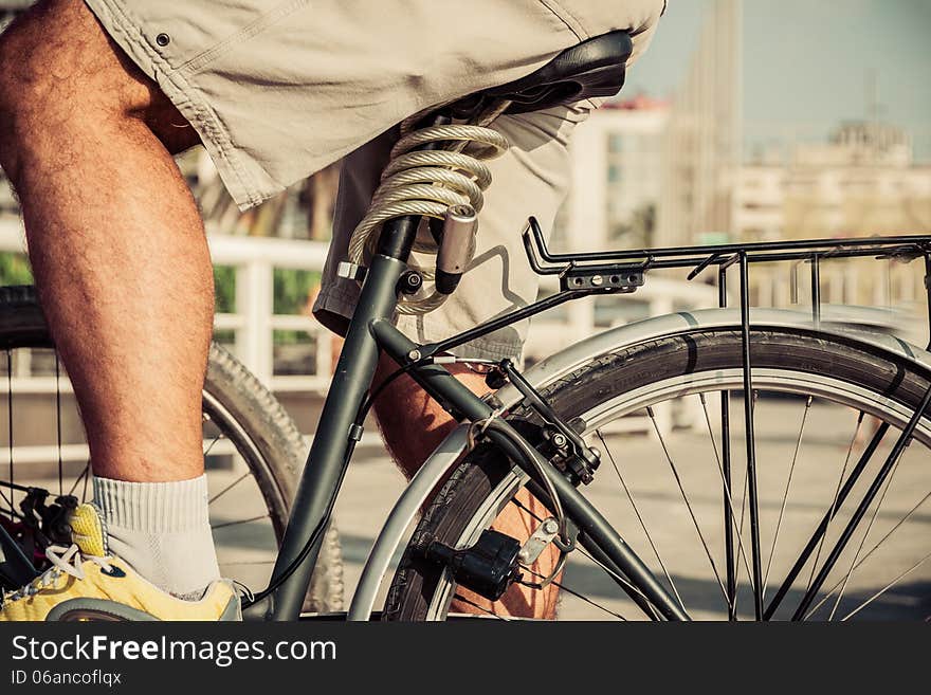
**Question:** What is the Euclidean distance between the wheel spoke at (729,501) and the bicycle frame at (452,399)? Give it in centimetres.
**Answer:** I'd say 27.6 centimetres.

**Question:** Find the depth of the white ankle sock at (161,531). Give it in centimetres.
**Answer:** Approximately 142.1 centimetres.

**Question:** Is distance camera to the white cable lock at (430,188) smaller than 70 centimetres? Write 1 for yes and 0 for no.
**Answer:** 0

